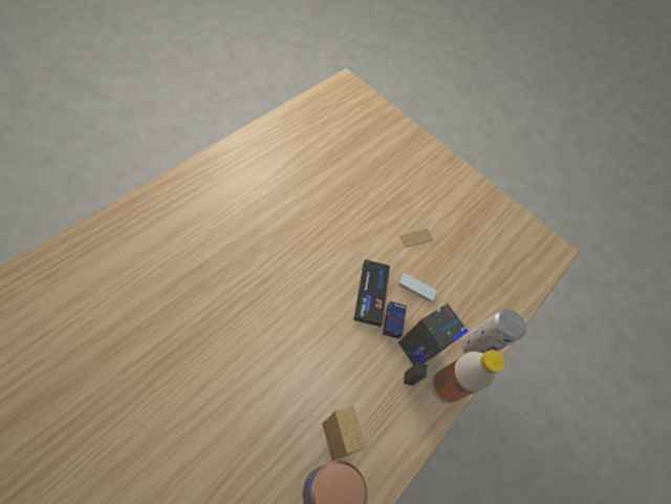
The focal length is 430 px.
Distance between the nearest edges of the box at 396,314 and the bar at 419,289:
4.2 cm
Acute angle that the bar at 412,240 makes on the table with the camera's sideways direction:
20 degrees
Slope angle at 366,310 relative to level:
0 degrees
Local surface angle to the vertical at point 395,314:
90 degrees
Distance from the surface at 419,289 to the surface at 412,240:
11.3 cm
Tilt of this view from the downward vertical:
31 degrees
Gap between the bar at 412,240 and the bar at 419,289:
6.5 cm
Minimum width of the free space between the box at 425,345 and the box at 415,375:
1.1 cm
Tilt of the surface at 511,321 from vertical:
90 degrees
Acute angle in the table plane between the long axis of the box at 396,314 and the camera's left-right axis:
77 degrees
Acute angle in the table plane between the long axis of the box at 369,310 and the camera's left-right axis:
80 degrees
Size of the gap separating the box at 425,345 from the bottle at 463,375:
2.5 cm
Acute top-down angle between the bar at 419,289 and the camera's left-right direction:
27 degrees
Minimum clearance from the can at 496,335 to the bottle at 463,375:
4.4 cm
